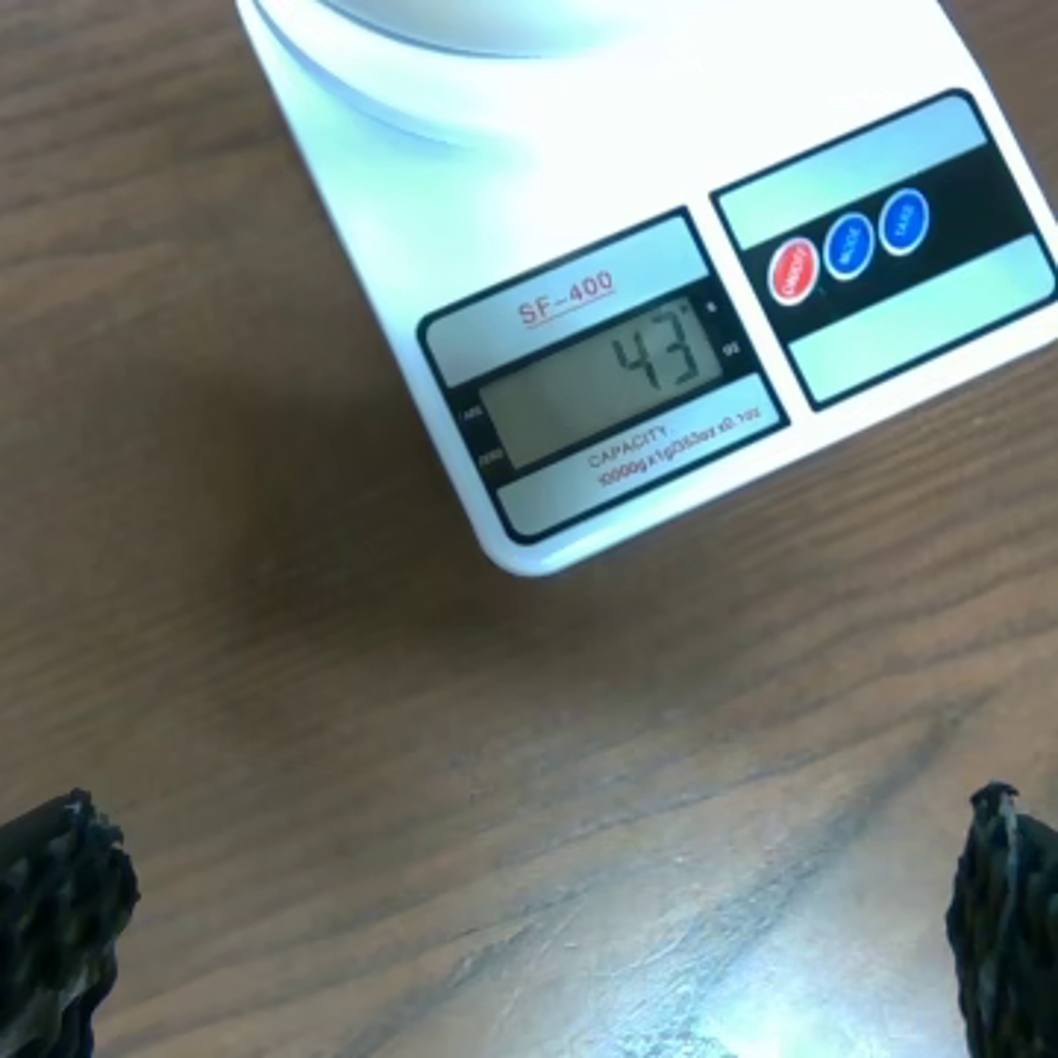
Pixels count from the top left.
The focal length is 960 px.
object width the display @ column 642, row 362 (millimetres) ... 20
